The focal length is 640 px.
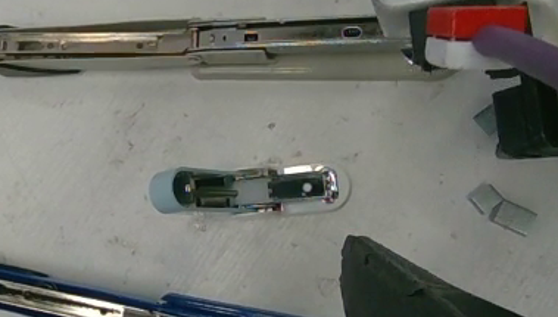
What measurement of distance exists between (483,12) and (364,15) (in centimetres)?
20.6

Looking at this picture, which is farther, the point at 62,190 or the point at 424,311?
the point at 62,190

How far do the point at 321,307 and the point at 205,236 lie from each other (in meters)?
0.076

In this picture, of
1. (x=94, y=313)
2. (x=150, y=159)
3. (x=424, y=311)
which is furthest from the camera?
(x=150, y=159)

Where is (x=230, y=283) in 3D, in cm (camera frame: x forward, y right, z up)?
(36.4, -2.9, -7.2)

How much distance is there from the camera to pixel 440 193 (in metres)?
0.360

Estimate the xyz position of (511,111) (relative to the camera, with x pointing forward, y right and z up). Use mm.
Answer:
(226, 75, 15)

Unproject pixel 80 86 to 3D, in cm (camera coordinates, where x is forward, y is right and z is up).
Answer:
(39.2, -12.6, 4.6)

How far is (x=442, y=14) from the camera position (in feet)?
0.589

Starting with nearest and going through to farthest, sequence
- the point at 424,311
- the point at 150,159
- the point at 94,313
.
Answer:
the point at 424,311, the point at 94,313, the point at 150,159

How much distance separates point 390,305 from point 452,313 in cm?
2.0

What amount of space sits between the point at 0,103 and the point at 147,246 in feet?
0.456

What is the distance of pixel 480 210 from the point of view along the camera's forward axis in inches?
13.87

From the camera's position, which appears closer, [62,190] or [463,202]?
[463,202]

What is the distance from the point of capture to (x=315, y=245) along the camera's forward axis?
36.2cm

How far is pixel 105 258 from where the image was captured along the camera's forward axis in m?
0.373

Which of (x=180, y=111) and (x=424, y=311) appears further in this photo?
(x=180, y=111)

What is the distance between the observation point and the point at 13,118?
39.4cm

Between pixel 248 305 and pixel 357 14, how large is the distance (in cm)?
17.8

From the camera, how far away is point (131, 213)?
37.6 cm

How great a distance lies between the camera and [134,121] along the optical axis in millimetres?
385

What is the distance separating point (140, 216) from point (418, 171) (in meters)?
0.160

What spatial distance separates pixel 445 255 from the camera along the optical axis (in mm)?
355
